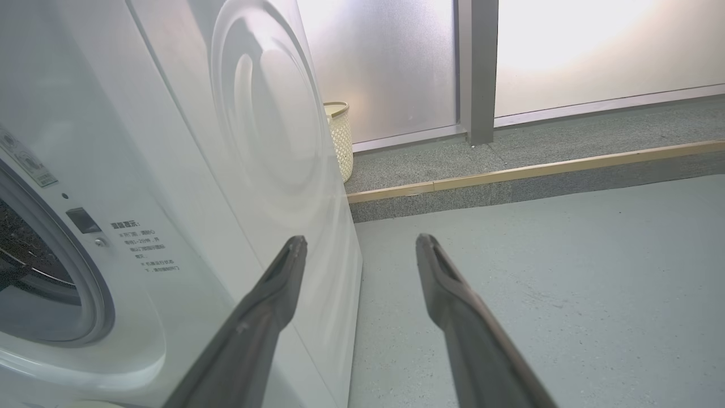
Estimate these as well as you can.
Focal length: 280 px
The spot at pixel (457, 249) or the spot at pixel (649, 310): which one is farther away from the camera?
The spot at pixel (457, 249)
Would you say the spot at pixel (166, 139) is behind the spot at pixel (348, 148), depth-wise, from the camera's view? (yes/no)
No
Report the depth value at the spot at pixel (224, 301).
Roughly 229 mm
